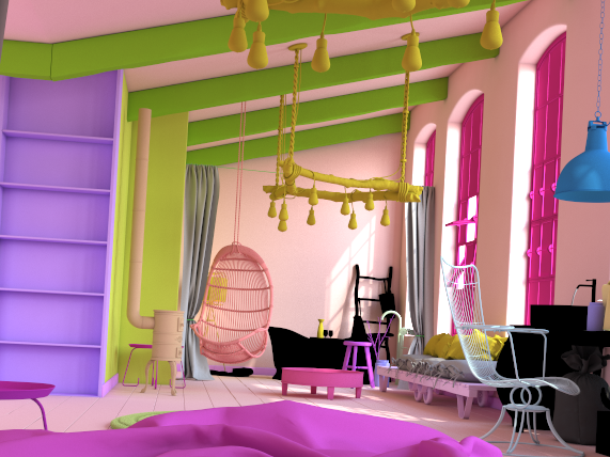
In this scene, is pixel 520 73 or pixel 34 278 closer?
pixel 34 278

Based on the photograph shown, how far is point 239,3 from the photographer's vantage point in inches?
199

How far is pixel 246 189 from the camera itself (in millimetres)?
14313

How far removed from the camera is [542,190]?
31.1 feet

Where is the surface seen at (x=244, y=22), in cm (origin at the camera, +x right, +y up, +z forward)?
(-32, 106, 502)

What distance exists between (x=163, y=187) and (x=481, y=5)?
425cm

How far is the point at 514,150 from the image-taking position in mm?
9843

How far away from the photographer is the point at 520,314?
9.67 metres

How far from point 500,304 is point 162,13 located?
180 inches

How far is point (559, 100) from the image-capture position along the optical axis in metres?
9.29

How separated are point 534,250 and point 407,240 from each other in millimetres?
3170

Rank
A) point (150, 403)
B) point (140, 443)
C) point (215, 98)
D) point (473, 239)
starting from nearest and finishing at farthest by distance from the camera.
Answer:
point (140, 443), point (150, 403), point (215, 98), point (473, 239)

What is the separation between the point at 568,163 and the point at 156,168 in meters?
5.75

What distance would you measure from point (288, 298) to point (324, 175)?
16.3 ft

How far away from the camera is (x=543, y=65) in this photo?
9.82 metres

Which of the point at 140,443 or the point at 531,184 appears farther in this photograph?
the point at 531,184

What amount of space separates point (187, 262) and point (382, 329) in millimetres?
3676

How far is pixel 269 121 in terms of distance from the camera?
12213 millimetres

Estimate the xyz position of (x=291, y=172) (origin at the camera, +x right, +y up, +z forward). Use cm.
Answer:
(-13, 54, 930)

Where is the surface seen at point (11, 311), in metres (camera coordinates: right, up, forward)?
(-2.68, -0.76, 8.64)

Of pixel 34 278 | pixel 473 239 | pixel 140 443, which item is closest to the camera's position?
pixel 140 443

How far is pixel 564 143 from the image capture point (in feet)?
28.0

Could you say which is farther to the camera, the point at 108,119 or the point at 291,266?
the point at 291,266
